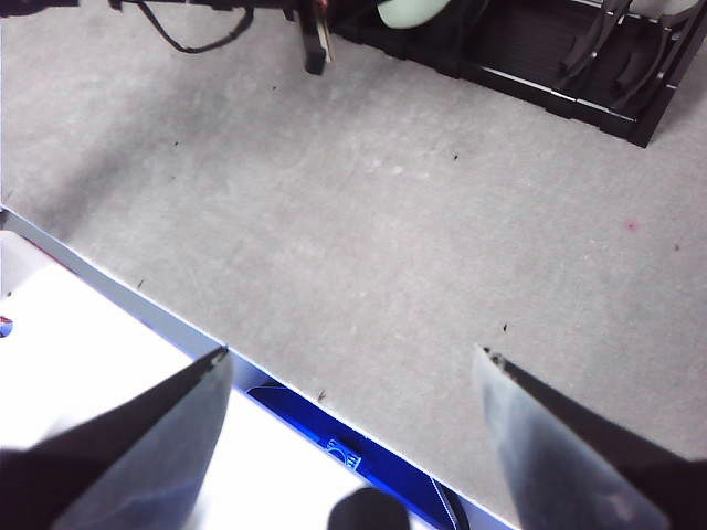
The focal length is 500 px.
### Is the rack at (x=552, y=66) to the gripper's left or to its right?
right

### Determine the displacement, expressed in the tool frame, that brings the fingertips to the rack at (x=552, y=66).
right: 17.7 cm; up: 7.5 cm; forward: 38.2 cm

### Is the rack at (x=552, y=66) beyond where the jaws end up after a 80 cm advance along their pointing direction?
no

